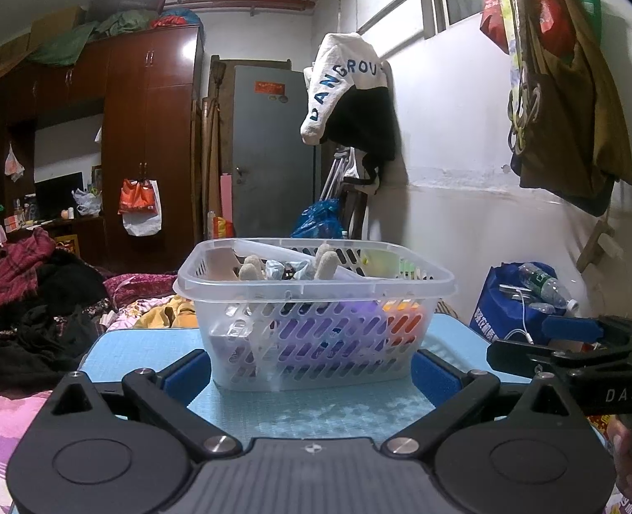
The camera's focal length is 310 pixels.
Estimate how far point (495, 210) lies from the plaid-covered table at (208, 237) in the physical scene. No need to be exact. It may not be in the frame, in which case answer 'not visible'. not visible
Is point (536, 233) nearer than 1000 millimeters to the camera or not? Yes
Looking at this photo, what's the depth of the light blue table at (144, 353)? No need to be exact. It may not be in the frame, in which case answer 'not visible'. Around 339 millimeters
